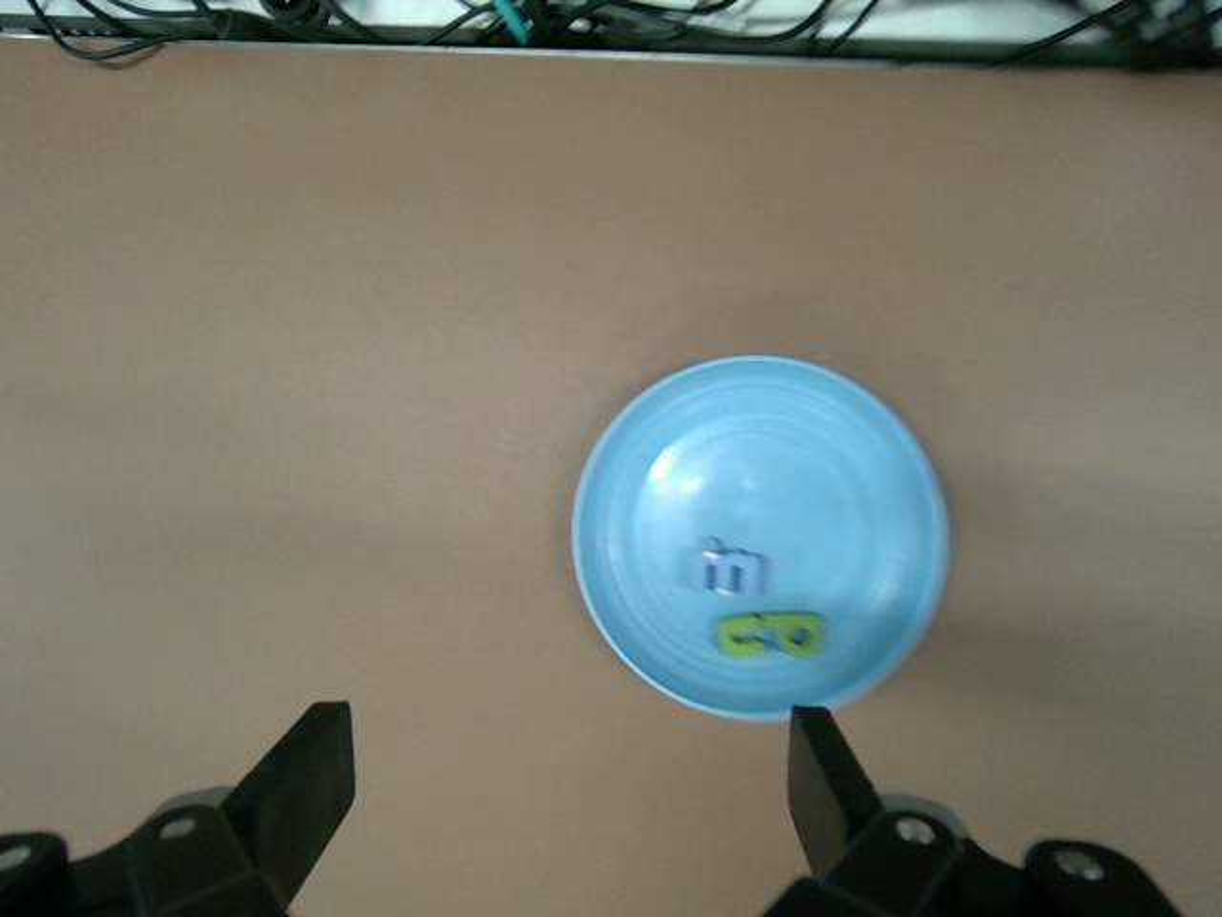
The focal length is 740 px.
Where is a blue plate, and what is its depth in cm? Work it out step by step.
Pixel: (760, 535)
Edges: (573, 538), (948, 538)
Apparent size = 948 − 573 = 375 px
Actual size ≈ 20.3 cm
Depth = focal length × actual size / apparent size = 740 × 20.3 / 375 = 40.1 cm
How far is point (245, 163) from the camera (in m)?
0.481
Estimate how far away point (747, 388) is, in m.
0.417
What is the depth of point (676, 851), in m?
0.441
